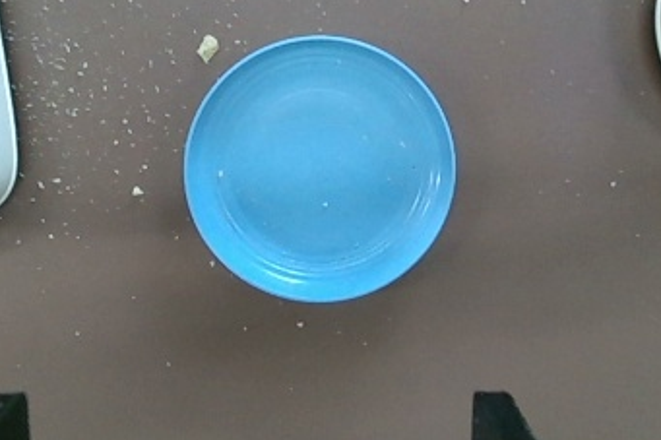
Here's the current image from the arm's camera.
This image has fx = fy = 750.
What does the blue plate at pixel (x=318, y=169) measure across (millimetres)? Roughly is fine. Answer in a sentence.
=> Edge to edge, the blue plate at pixel (x=318, y=169) spans 197 mm.
